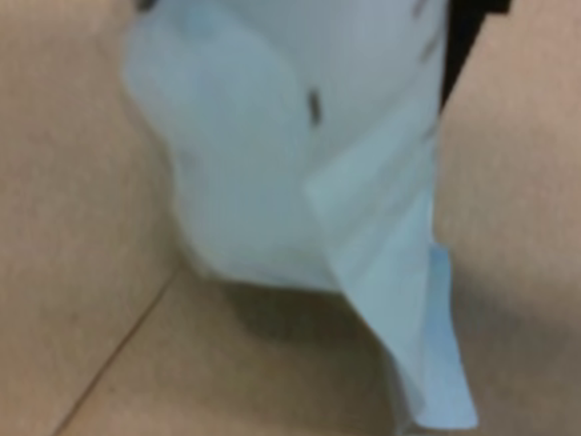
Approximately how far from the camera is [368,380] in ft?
0.364

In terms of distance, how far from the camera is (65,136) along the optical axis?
0.421ft

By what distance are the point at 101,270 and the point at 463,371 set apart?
2.06 inches

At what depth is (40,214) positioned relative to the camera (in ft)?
0.397

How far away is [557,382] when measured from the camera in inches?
4.44

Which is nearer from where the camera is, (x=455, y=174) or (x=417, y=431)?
(x=417, y=431)

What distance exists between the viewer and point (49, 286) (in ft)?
0.377

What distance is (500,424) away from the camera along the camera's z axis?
0.109 m

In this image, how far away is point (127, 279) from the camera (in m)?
0.117

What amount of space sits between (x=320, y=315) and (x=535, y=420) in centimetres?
3.2

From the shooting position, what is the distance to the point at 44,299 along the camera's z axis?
0.114 metres

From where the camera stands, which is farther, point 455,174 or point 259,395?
point 455,174

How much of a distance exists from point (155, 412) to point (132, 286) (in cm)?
1.9

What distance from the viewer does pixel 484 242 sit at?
0.125m

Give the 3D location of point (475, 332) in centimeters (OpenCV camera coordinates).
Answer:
(2.6, 1.6, 11.6)

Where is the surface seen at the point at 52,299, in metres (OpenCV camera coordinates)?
(-0.033, 0.011, 0.114)

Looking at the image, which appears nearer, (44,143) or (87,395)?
(87,395)

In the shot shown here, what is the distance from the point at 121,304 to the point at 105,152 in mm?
27

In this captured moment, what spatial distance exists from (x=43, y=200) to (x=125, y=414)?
36 millimetres

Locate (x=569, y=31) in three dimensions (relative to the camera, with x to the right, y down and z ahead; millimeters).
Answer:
(49, -33, 146)

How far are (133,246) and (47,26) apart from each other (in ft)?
0.145
